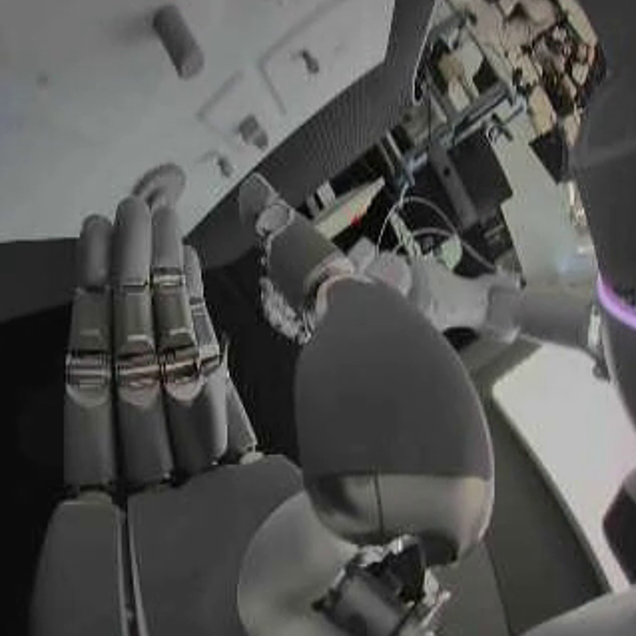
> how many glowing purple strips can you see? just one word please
one
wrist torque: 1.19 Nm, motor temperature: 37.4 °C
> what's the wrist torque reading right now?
1.19 Nm
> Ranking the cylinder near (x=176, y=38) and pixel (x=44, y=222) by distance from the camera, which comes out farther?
Pixel (x=44, y=222)
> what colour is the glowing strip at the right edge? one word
purple
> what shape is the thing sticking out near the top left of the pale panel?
it's shaped like a short cylinder.
